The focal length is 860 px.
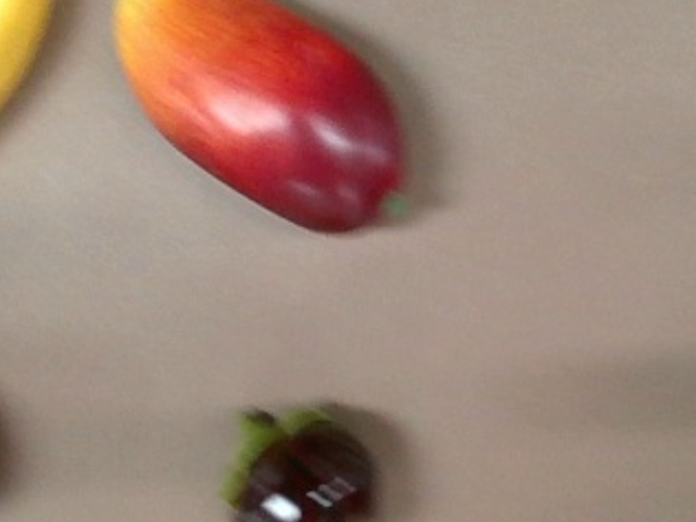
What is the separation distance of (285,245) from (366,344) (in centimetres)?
5.3

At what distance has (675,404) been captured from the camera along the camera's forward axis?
32.9cm

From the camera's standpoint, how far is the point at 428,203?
342mm

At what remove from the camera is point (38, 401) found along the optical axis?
15.53 inches

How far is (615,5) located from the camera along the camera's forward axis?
0.316m

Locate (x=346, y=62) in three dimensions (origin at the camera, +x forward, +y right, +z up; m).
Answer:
(0.298, 0.000, 0.066)

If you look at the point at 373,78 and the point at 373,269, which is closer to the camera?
the point at 373,78

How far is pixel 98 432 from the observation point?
0.390 m

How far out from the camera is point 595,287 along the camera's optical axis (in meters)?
0.331

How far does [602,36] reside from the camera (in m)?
0.319

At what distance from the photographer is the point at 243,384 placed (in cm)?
37.0

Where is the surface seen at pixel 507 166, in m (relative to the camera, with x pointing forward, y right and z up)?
(0.333, 0.062, 0.036)

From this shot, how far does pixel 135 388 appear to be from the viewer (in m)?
0.382

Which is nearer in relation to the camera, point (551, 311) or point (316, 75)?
point (316, 75)

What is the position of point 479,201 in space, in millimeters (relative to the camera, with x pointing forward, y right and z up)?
(337, 52, 23)

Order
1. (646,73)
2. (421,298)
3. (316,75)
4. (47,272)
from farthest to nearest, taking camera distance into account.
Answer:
(47,272)
(421,298)
(646,73)
(316,75)

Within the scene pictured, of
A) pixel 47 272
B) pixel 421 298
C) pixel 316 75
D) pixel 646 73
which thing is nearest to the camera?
pixel 316 75

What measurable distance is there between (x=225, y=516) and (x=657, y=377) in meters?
0.198

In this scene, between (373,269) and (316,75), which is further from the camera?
(373,269)

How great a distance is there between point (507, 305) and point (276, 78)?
0.413ft

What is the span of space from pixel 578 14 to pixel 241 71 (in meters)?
0.126

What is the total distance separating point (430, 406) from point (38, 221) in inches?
7.32

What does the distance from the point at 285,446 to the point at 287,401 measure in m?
0.040
